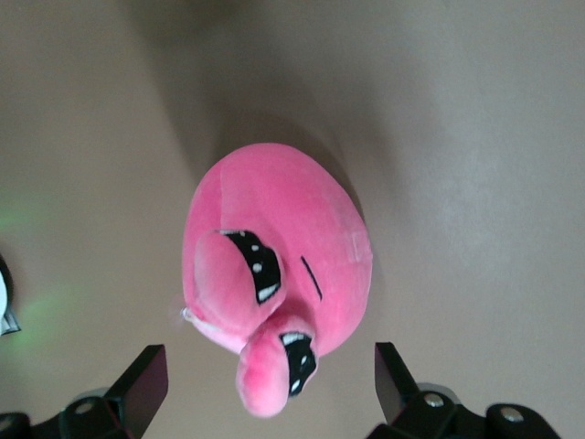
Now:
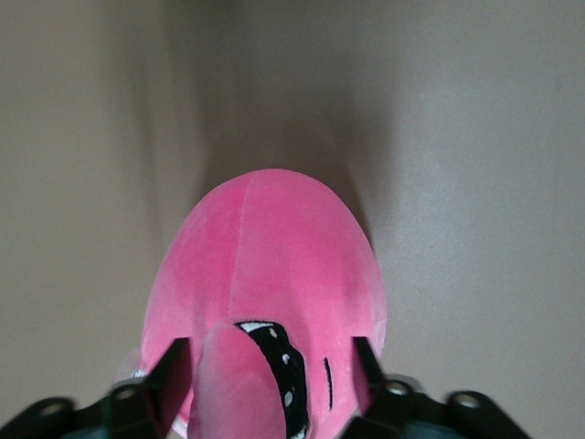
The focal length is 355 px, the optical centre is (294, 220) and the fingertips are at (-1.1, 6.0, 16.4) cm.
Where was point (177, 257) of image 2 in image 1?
[189, 222]
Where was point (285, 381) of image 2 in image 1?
[253, 258]
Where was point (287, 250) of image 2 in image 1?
[254, 189]
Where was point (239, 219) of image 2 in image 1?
[220, 182]
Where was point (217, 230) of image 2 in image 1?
[207, 194]
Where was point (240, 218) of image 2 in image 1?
[220, 180]
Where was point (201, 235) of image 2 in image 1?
[199, 202]
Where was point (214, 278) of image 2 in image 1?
[210, 223]
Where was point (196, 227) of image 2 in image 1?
[197, 198]
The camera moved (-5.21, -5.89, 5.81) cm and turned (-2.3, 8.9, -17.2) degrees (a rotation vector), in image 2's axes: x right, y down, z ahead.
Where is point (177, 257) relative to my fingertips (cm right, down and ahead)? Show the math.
Match in image 1: (189, 222)
Lens distortion: small
Without the rotation = (189, 222) rotated by (2.3, -8.9, 17.2) degrees = (133, 166)
Shift in y = 166 − 257 = -91 px
Pixels from centre = 166 − 220 = -54 px
Depth = (focal length × move down − pixels from centre × move ahead) ÷ shift = (355 × (-5.89) − (-54) × 5.81) ÷ (-91) = (-2090.95 − (-313.74)) ÷ (-91) = -1777.21 ÷ (-91) = 19.5 cm
Right of the camera = (x − centre x) × depth ÷ focal length = (177 − 294) × 19.5 ÷ 355 = -6.4 cm
Down from the camera = (y − centre y) × depth ÷ focal length = (257 − 220) × 19.5 ÷ 355 = 2.0 cm
Offset = (right, down, depth) − fingertips = (-6.4, 2.0, 19.5) − (-1.1, 6.0, 16.4) = (-5.3, -4.0, 3.1) cm
If I closed now, would that point be between the fingertips? no
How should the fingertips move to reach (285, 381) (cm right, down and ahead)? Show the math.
Match in image 1: (253, 258)
Lens distortion: small
Without the rotation = (253, 258) rotated by (2.3, -8.9, 17.2) degrees = (189, 222)
Shift in y = 222 − 381 = -159 px
Pixels from centre = 222 − 220 = 2 px
Depth = (focal length × move down − pixels from centre × move ahead) ÷ shift = (355 × (-5.89) − 2 × 5.81) ÷ (-159) = (-2090.95 − 11.62) ÷ (-159) = -2102.57 ÷ (-159) = 13.2 cm
Right of the camera = (x − centre x) × depth ÷ focal length = (285 − 294) × 13.2 ÷ 355 = -0.3 cm
Down from the camera = (y − centre y) × depth ÷ focal length = (381 − 220) × 13.2 ÷ 355 = 6.0 cm
Offset = (right, down, depth) − fingertips = (-0.3, 6.0, 13.2) − (-1.1, 6.0, 16.4) = (0.8, 0.0, -3.2) cm
If I closed now, would that point be between the fingertips? maybe
